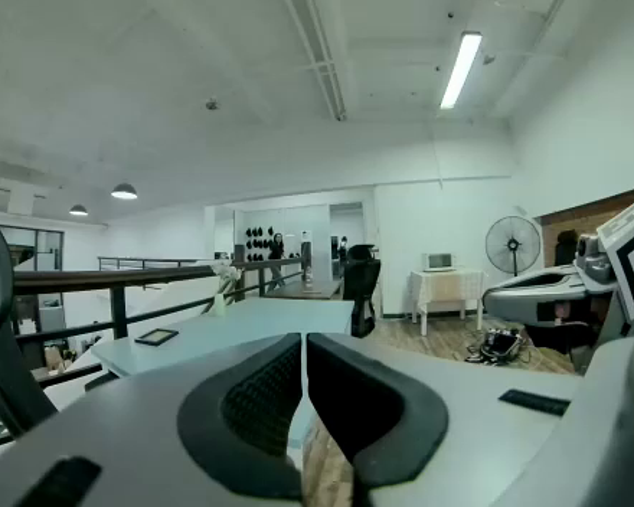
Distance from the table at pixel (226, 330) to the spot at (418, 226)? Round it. ~3.1 metres
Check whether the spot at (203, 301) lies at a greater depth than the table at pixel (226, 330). Yes
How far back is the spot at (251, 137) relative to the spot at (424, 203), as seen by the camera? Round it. ~0.5 metres
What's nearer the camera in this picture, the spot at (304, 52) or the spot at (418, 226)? The spot at (304, 52)
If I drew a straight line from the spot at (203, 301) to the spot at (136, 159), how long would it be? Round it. ~4.5 metres
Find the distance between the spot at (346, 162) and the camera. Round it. ~3.3 metres
